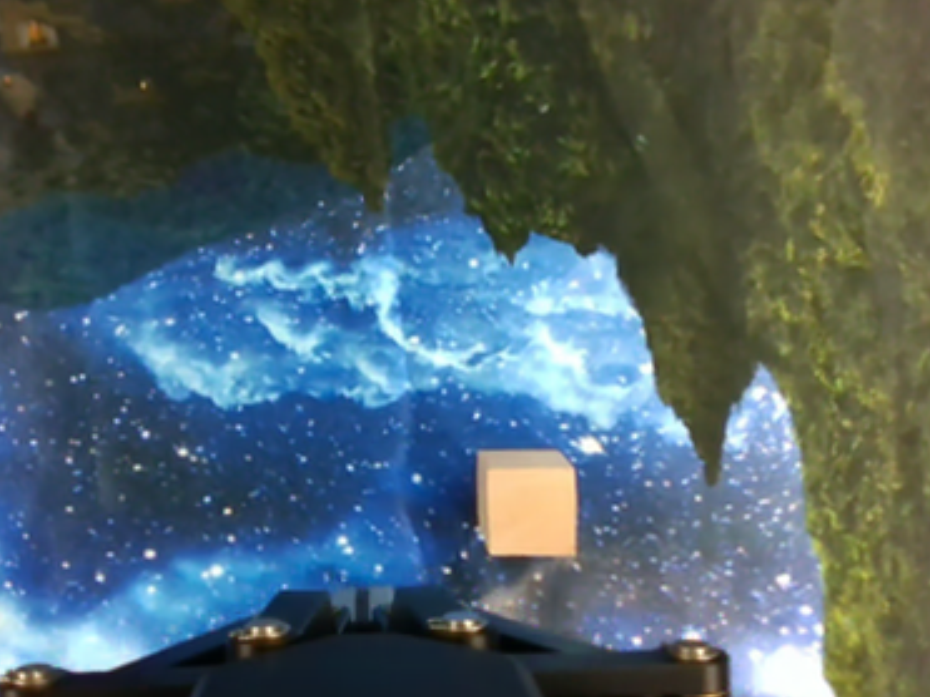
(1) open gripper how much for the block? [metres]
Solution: A grasp on the block requires a jaw opening of about 0.031 metres.
